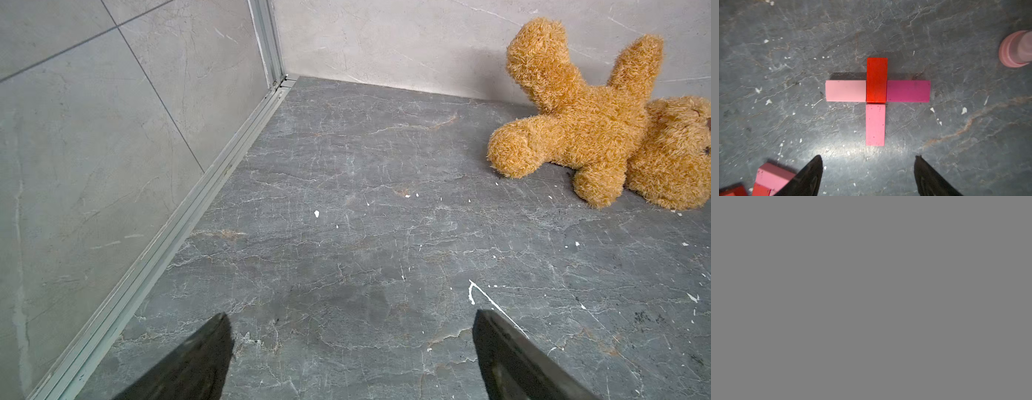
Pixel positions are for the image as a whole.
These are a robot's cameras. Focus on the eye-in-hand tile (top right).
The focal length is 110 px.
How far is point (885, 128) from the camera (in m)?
0.179
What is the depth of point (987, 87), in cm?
16.4
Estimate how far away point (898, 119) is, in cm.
17.6
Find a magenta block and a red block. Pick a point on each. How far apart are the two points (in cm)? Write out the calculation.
Magenta block: pixel (909, 91), depth ≈ 15.5 cm
Red block: pixel (876, 80), depth ≈ 15.5 cm
Offset across the image ≈ 4.8 cm
Depth offset = 15.5 - 15.5 = 0.0 cm
Straight-line distance = √(offset across the image² + depth offset²) = √(4.8² + 0.0²) = 4.8 cm
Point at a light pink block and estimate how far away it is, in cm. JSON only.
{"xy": [845, 91], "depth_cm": 16.0}
